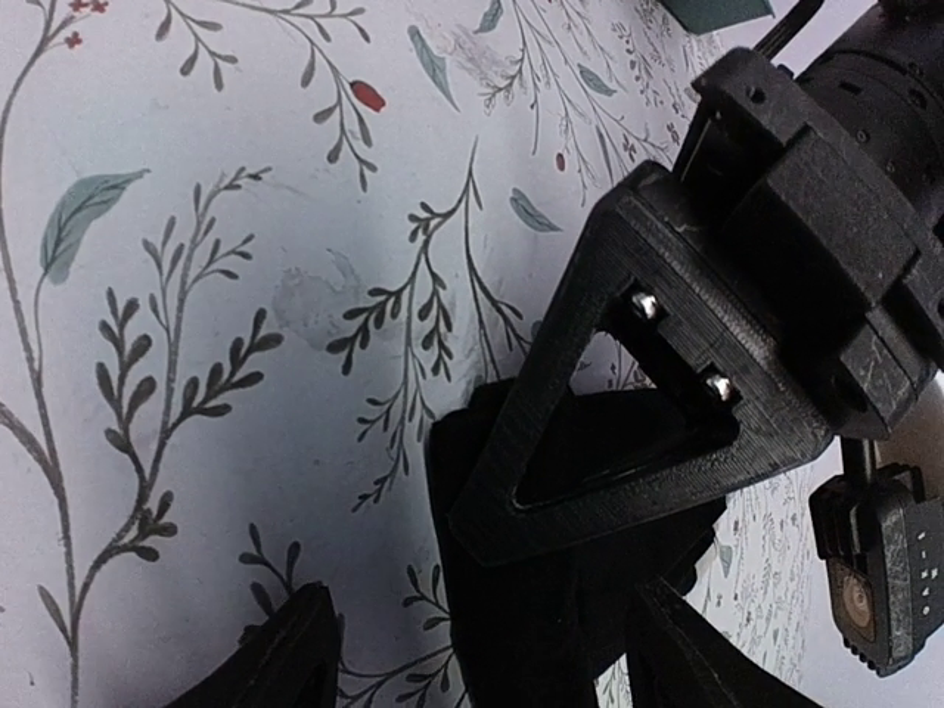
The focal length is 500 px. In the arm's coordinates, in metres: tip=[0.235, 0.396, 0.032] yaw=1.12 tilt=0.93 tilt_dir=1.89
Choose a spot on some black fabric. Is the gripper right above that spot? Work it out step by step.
Black fabric: pixel (539, 620)
Where the gripper would land: (406, 581)
Gap right in the picture ≈ 0.032 m
Gap up in the picture ≈ -0.017 m
Picture right, in the arm's axes = (cos(yaw), sin(yaw)) = (cos(1.12), sin(1.12)) = (0.436, 0.900)
Picture up, in the arm's axes = (-sin(yaw), cos(yaw)) = (-0.900, 0.436)
Move = gap right × picture right + gap up × picture up = 0.032 × (0.436, 0.900) + (-0.017) × (-0.900, 0.436) = (0.029, 0.021) m
New position = tip + move = (0.235, 0.396) + (0.029, 0.021) = (0.264, 0.417) m
Distance to move = √(0.029² + 0.021²) = 0.036 m
Lined up (within 0.02 m)? 0.036 ≥ 0.02, so no
